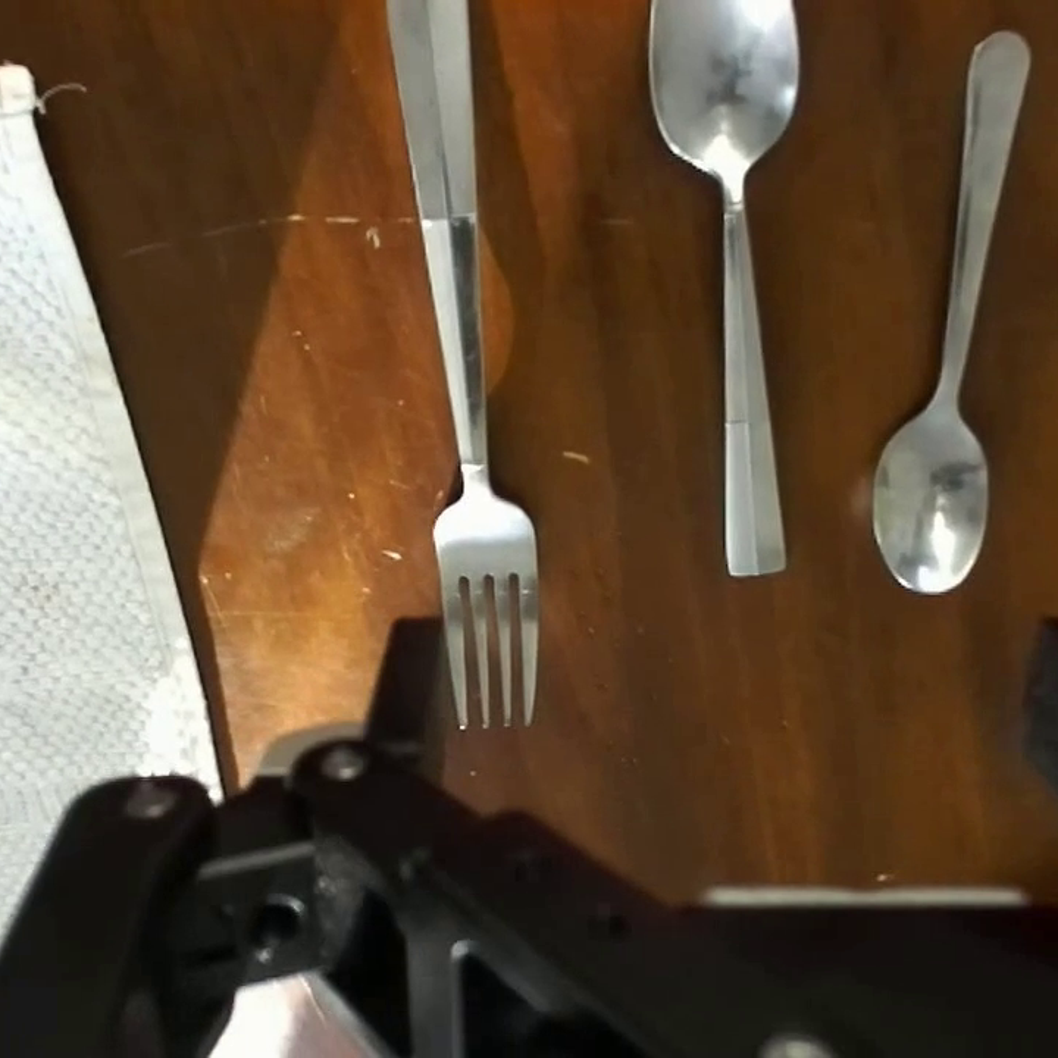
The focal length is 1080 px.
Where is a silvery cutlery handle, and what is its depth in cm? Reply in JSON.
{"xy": [753, 509], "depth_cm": 29.2}
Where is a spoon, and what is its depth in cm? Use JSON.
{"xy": [929, 479], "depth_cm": 27.9}
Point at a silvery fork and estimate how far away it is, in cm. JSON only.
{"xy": [485, 563], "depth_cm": 29.9}
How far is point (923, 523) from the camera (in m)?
0.28
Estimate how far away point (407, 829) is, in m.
0.10
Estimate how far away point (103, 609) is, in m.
0.30
